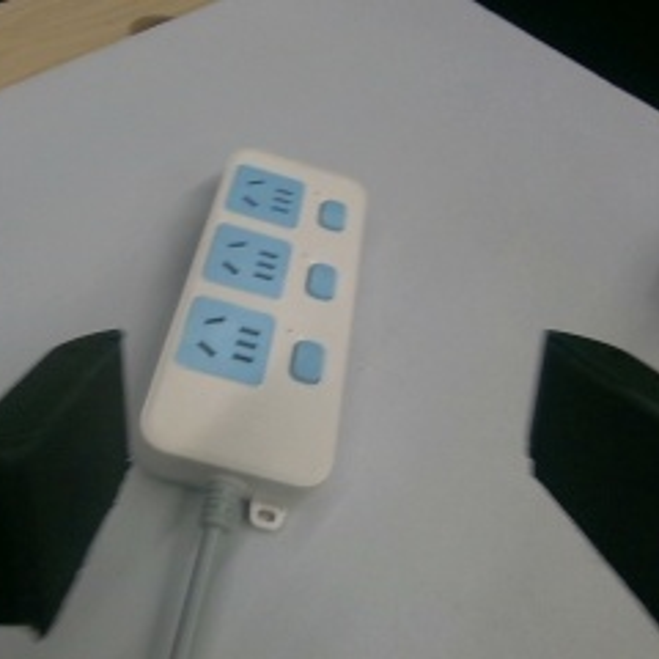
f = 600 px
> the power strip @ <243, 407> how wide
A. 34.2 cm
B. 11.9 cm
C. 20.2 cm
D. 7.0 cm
D
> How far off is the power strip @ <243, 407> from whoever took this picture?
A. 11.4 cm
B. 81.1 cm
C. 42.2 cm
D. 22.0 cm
D
